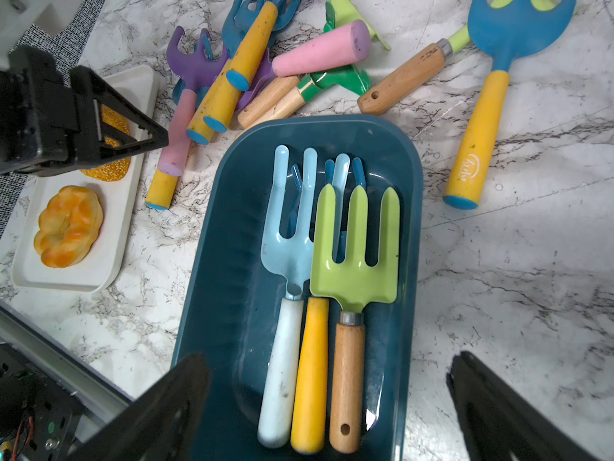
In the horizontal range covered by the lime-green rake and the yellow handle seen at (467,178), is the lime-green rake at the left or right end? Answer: Left.
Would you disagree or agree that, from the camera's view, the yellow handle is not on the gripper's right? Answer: Disagree.
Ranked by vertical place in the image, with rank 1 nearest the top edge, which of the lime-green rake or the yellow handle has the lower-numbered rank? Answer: The yellow handle.
